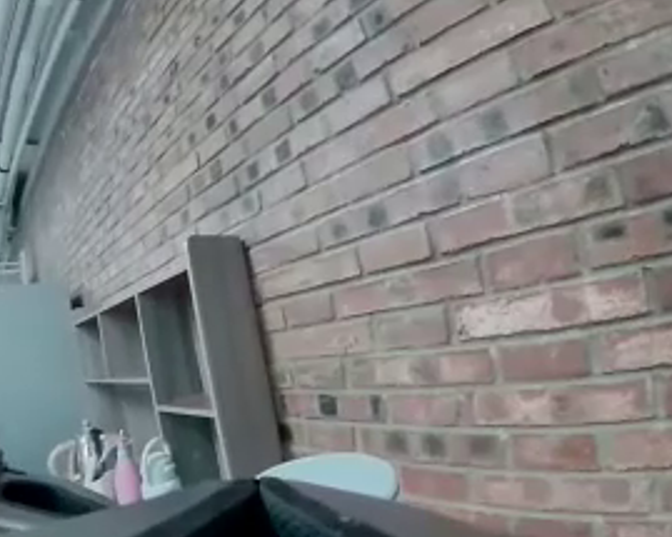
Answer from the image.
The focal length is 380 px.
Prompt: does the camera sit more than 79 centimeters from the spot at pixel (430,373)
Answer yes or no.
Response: no

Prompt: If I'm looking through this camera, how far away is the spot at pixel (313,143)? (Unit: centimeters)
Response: 64.1

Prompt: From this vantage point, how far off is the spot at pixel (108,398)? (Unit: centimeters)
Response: 118.2

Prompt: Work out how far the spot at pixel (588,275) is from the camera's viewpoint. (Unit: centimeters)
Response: 40.9

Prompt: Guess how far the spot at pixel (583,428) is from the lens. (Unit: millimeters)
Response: 406

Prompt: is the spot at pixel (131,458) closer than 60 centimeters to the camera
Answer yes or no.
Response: no

